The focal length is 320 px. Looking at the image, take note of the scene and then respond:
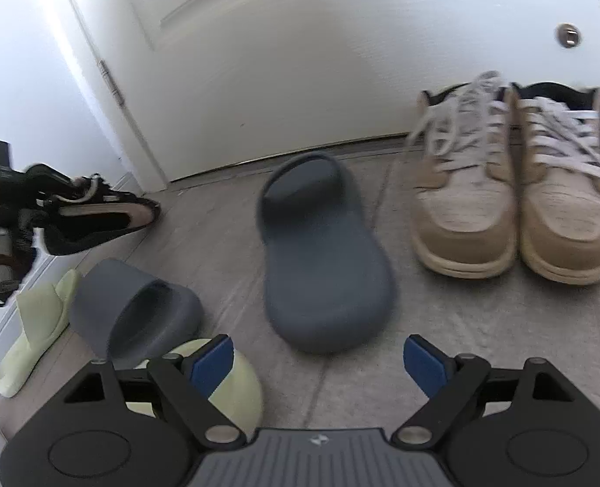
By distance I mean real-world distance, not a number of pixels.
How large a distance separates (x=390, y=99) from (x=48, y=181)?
0.438m

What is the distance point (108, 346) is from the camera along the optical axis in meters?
0.248

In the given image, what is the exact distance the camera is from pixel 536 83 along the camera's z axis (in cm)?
27.7

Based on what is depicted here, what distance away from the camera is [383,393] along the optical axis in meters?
0.182

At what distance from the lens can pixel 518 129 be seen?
0.224m

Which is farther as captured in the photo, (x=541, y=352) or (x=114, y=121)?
(x=114, y=121)

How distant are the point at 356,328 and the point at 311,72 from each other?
1.109ft

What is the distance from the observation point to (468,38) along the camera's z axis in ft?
0.925

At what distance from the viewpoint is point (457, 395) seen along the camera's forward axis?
65 millimetres

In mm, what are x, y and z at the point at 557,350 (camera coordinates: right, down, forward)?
(162, 66, 148)

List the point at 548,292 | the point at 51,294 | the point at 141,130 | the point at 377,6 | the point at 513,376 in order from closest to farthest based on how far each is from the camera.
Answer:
the point at 513,376
the point at 548,292
the point at 377,6
the point at 51,294
the point at 141,130

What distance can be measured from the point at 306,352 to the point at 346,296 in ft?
0.174

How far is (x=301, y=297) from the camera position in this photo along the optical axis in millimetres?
229

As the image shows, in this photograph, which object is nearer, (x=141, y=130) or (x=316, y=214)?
(x=316, y=214)

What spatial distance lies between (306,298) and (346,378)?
0.062m

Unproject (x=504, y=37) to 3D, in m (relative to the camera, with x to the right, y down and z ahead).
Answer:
(0.226, -0.241, 0.260)

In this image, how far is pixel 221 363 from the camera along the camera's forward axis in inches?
4.39

